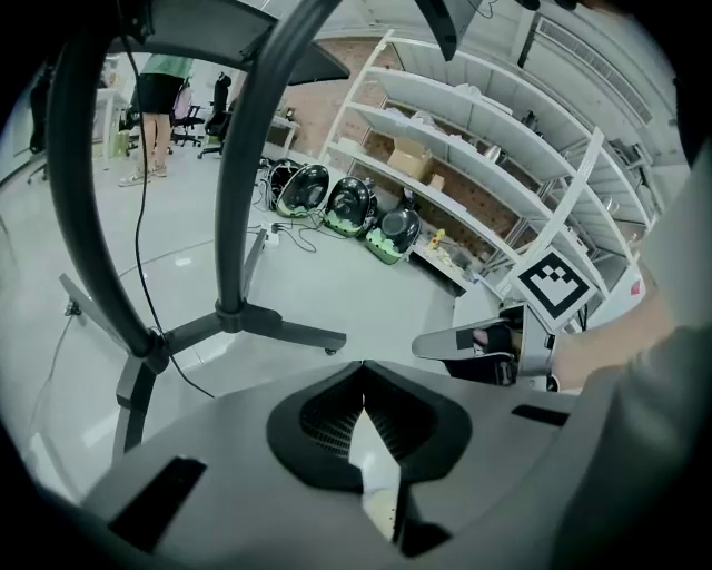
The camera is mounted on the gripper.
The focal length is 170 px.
Looking at this photo, what's the depth of the point at x=358, y=241?
131.3 cm
Could you work out the distance between the point at x=228, y=183 and the point at x=481, y=158?
145.5 cm
Compare the depth of the point at x=481, y=158 and the point at x=268, y=300; which is closer to the camera?
The point at x=268, y=300
Out of the point at x=228, y=183 and the point at x=261, y=381, which one is the farther away?
The point at x=261, y=381
What distance is the point at x=502, y=259 from the camera at?
141.7 cm
What depth does the camera see the point at x=444, y=344 at?
15.6 cm
